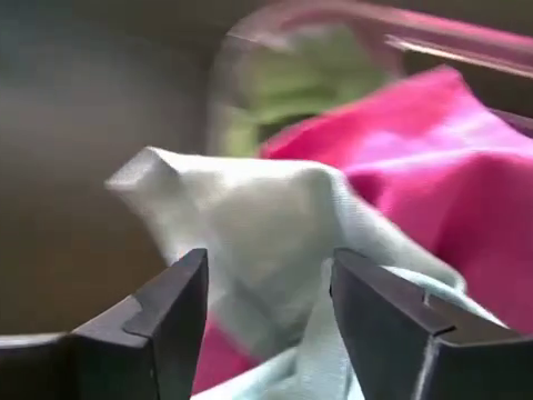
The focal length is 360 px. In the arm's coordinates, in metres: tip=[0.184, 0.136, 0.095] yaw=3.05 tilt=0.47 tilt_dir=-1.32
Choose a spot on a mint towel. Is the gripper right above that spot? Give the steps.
Mint towel: at (267, 240)
Where the gripper would land: (275, 257)
Offset right in the image: about -0.003 m
Offset up in the image: about 0.006 m
Image right, in the arm's axes = (cos(yaw), sin(yaw)) = (cos(3.05), sin(3.05)) = (-0.996, 0.091)
Image up, in the arm's axes = (-sin(yaw), cos(yaw)) = (-0.091, -0.996)
Move = offset right * image right + offset up * image up = -0.003 * (-0.996, 0.091) + 0.006 * (-0.091, -0.996) = (0.002, -0.006) m
New position = tip + move = (0.184, 0.136) + (0.002, -0.006) = (0.186, 0.130) m
Distance to move = sqrt(0.002^2 + (-0.006)^2) = 0.006 m
Lined up (within 0.02 m)? 0.006 < 0.02, so yes
